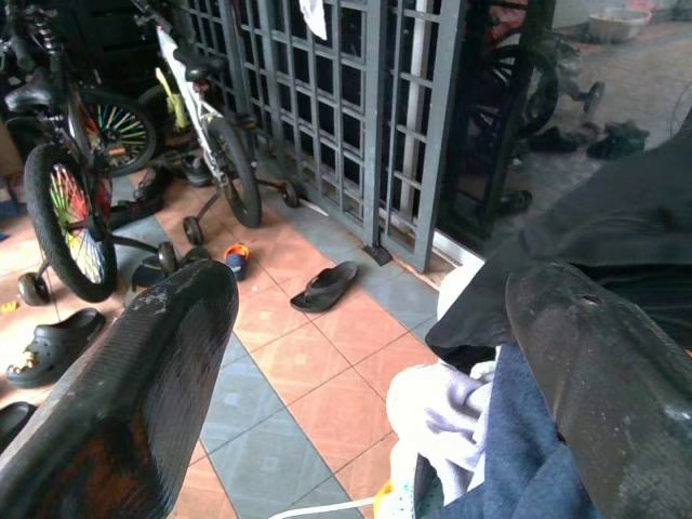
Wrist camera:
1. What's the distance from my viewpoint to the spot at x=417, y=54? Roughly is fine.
roughly 1038 millimetres
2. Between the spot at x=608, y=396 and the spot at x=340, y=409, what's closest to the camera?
the spot at x=608, y=396
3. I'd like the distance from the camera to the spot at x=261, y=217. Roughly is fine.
roughly 1502 millimetres
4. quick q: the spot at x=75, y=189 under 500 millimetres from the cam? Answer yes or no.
no
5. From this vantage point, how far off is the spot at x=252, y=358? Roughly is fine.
roughly 1143 millimetres
